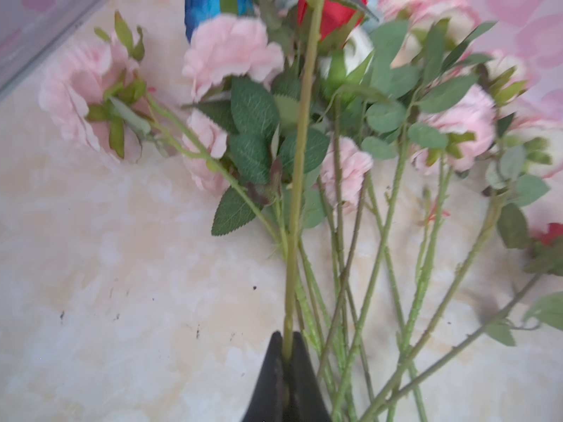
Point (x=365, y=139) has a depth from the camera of 22.6 cm.
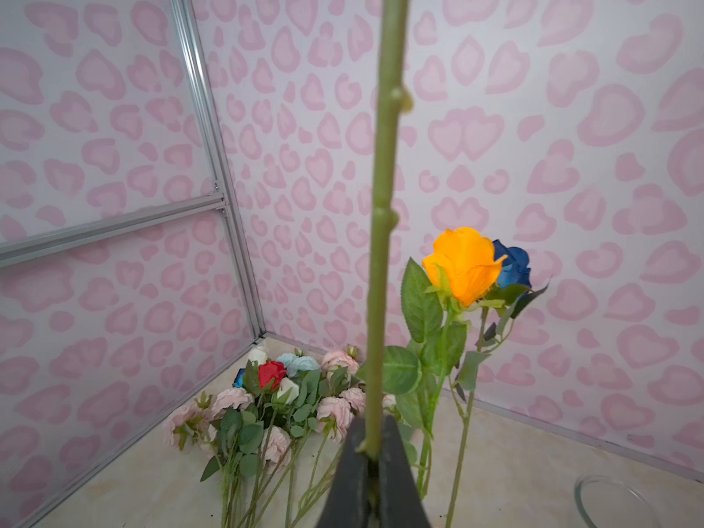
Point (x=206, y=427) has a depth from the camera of 58.1 cm.
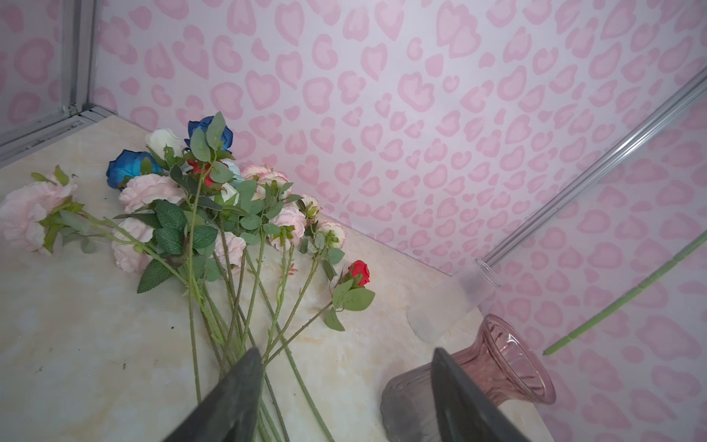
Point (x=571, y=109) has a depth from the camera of 64.5 cm.
